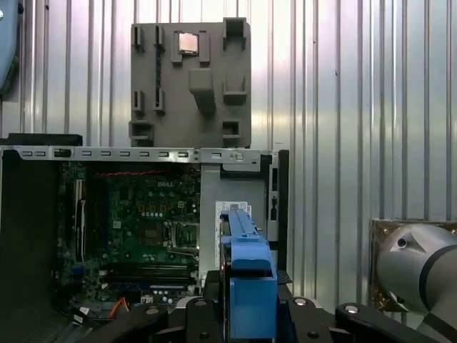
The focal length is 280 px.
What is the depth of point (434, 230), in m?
0.458
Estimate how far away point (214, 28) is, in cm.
49.3
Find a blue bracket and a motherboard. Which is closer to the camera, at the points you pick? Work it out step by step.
Blue bracket: pixel (253, 305), depth ≈ 12.2 cm
Motherboard: pixel (129, 229), depth ≈ 47.8 cm
Depths: 12.2 < 47.8
Answer: blue bracket
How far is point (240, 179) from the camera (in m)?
0.337
